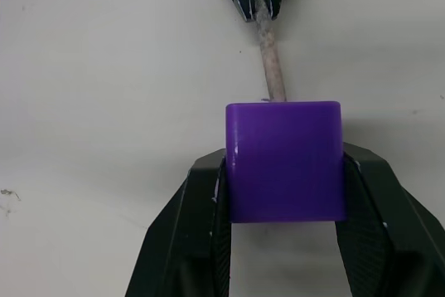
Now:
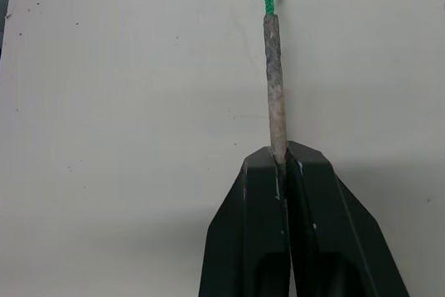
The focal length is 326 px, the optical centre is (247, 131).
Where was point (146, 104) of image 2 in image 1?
[152, 9]
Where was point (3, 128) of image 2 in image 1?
[8, 27]
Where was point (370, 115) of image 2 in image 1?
[369, 30]
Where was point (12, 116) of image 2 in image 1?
[17, 16]
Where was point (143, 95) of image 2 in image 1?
[150, 1]
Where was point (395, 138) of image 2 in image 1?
[391, 53]
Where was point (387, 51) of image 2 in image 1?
out of view
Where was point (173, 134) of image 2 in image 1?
[179, 40]
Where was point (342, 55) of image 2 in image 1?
out of view
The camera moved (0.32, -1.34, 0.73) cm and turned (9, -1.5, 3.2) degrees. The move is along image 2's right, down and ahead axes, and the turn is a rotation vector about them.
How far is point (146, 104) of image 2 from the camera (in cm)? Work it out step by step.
Same point in image 1: (152, 9)
Lens distortion: small
With the camera's turn undone = (152, 9) rotated by (-9, 1.5, -3.2) degrees = (160, 70)
Parallax in y = 70 - 104 = -34 px
Pixels from centre = 70 - 131 = -61 px
Depth = (focal length · move down - pixels from centre · move ahead) / parallax = (326 · (-1.34) - (-61) · 0.73) / (-34) = (-436.84 - (-44.53)) / (-34) = -392.31 / (-34) = 11.5 cm
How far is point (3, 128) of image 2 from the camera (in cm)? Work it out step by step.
Same point in image 1: (8, 27)
Lens distortion: small
With the camera's turn undone = (8, 27) rotated by (-9, 1.5, -3.2) degrees = (25, 95)
Parallax in y = 95 - 128 = -33 px
Pixels from centre = 95 - 131 = -36 px
Depth = (focal length · move down - pixels from centre · move ahead) / parallax = (326 · (-1.34) - (-36) · 0.73) / (-33) = (-436.84 - (-26.28)) / (-33) = -410.56 / (-33) = 12.4 cm
